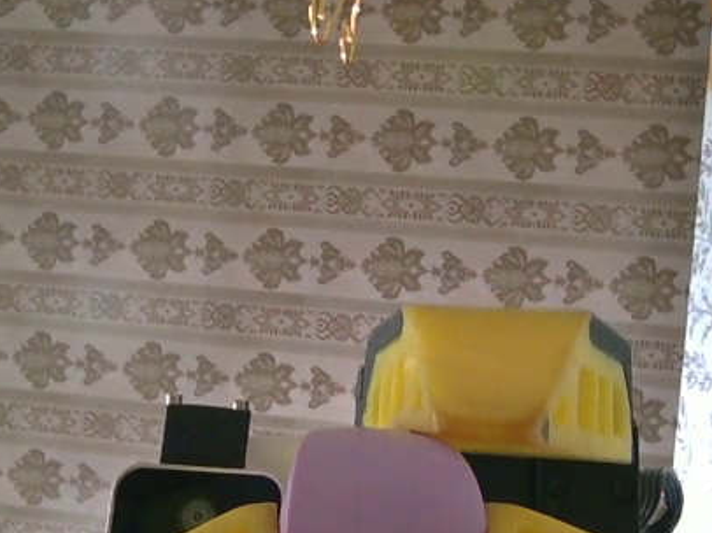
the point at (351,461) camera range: 8.3 centimetres
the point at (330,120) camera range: 77.5 centimetres
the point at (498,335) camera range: 11.2 centimetres
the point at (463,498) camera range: 8.1 centimetres
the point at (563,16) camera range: 74.0 centimetres
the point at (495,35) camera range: 75.0 centimetres
